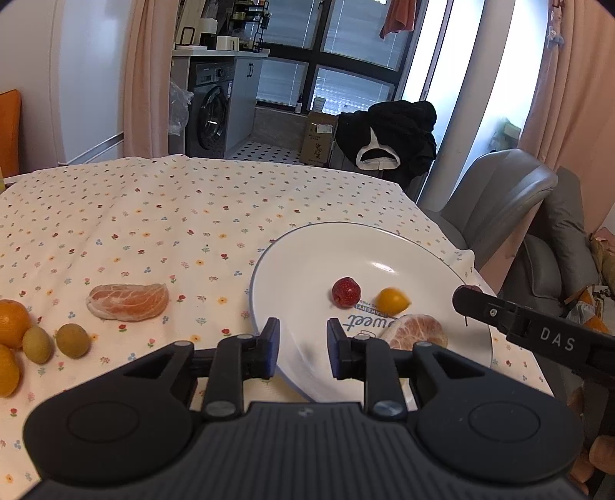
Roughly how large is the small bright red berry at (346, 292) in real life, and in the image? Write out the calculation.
Actual span ≈ 2.7 cm
Edges: (346, 277), (346, 308)
Apparent span = 308 - 277 = 31 px
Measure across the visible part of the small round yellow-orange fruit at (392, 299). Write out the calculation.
Actual span ≈ 2.7 cm
Edges: (380, 312), (402, 291)
Apparent span = √((402 - 380)² + (312 - 291)²) = 30 px
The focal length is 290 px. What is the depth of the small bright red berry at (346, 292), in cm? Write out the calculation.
Distance from the camera = focal length · actual span / apparent span = 290 · 2.7 / 31 = 25.3 cm
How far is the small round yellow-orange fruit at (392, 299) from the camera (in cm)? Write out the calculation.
Distance from the camera = focal length · actual span / apparent span = 290 · 2.7 / 30 = 26.1 cm
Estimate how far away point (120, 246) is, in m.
0.249
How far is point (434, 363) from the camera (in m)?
0.079
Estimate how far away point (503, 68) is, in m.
0.766
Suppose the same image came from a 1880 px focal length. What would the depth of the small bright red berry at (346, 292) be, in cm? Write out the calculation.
Distance from the camera = focal length · actual span / apparent span = 1880 · 2.7 / 31 = 163.7 cm
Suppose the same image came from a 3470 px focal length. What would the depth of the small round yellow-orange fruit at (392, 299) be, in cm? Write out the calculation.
Distance from the camera = focal length · actual span / apparent span = 3470 · 2.7 / 30 = 312.3 cm
